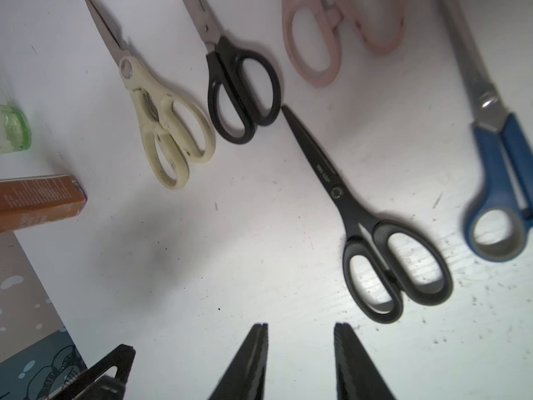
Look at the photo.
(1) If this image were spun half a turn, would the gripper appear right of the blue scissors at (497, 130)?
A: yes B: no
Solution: A
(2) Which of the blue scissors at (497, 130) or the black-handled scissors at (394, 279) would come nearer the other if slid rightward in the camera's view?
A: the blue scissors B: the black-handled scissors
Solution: B
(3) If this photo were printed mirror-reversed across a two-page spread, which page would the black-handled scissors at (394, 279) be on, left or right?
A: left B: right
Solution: A
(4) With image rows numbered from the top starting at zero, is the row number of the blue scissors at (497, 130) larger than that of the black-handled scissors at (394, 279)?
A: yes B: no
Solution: B
